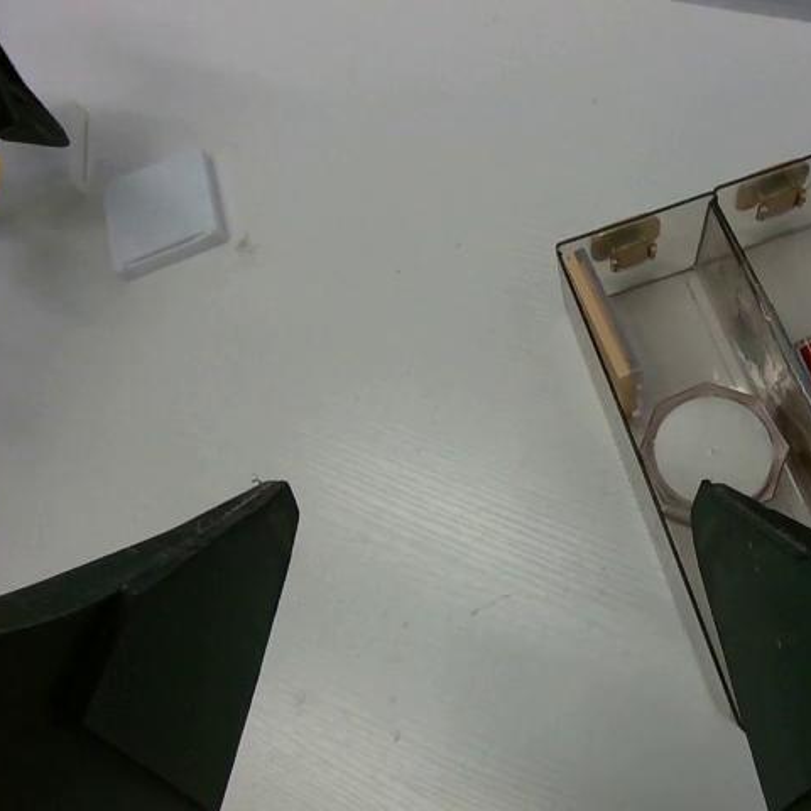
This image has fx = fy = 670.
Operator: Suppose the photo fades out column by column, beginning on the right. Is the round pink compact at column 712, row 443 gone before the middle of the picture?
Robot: yes
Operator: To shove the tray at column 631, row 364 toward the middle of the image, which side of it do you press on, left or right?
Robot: right
